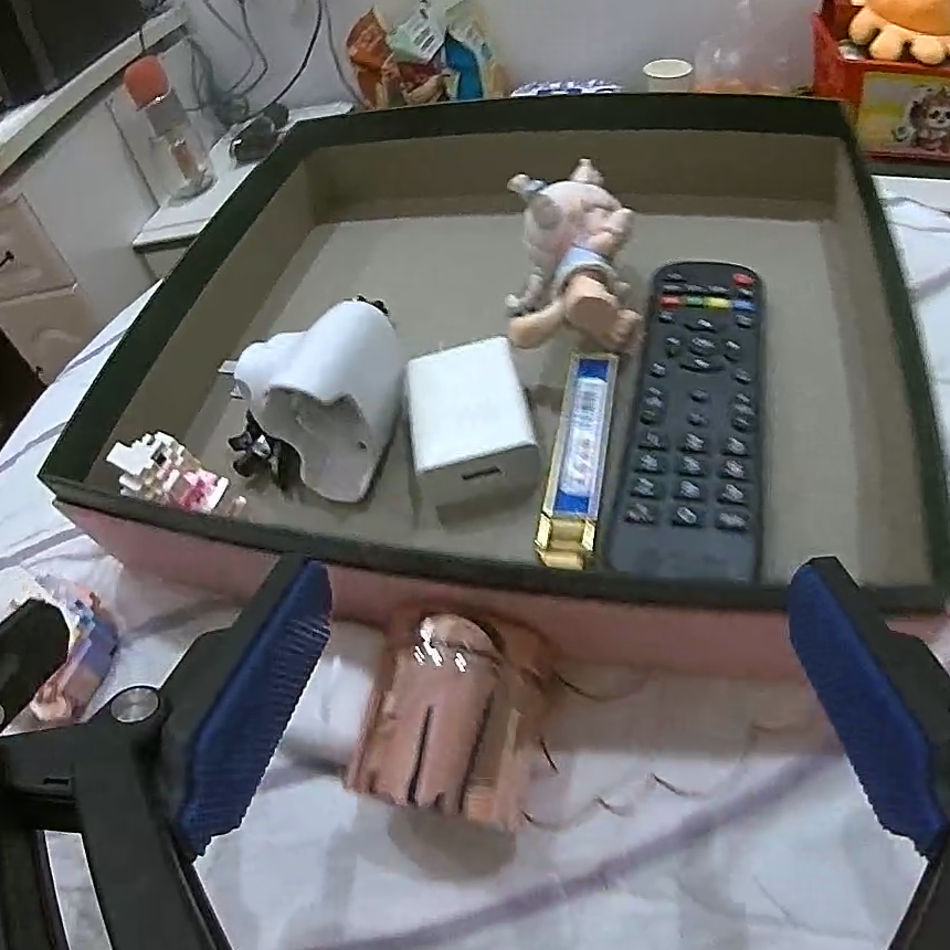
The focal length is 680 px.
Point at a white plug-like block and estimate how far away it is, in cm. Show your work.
Pixel: (474, 413)
Edge pixels: (449, 350), (485, 497)
Span in pixels = √((485 − 449)² + (497 − 350)²) = 151 px
Real span ≈ 5.4 cm
Distance = focal length × real span / span in pixels = 680 × 5.4 / 151 = 24.3 cm
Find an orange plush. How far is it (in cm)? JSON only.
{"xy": [912, 12], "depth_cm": 75.4}
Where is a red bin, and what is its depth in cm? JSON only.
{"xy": [924, 106], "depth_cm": 81.6}
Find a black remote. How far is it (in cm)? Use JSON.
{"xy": [697, 421], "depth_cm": 21.3}
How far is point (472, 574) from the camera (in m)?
0.152
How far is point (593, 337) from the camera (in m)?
0.243
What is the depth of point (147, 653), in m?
0.201
